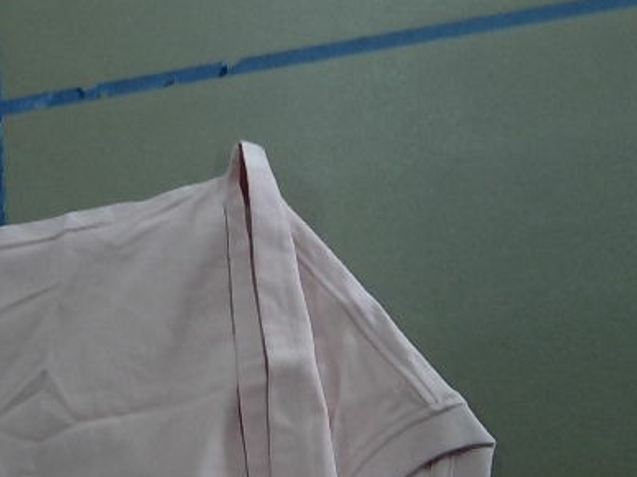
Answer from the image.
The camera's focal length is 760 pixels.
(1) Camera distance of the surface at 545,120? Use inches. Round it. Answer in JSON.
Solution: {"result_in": 16}
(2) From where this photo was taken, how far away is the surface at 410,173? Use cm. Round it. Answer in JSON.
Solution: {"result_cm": 39}
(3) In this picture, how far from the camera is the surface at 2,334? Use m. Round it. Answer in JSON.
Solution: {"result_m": 0.34}
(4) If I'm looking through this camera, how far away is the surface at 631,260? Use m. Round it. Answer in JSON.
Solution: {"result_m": 0.37}
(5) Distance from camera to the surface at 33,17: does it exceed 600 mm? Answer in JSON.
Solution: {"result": false}
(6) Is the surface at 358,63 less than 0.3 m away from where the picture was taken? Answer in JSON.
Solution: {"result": false}
